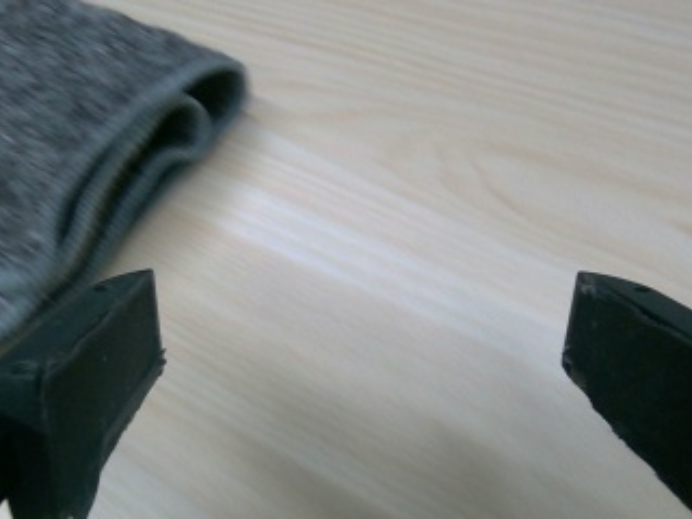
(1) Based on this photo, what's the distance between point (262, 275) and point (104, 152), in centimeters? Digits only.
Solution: 6.1
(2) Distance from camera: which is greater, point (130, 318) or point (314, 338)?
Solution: point (314, 338)
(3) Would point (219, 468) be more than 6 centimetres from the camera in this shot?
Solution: yes
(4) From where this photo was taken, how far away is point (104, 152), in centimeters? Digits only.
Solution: 13.9
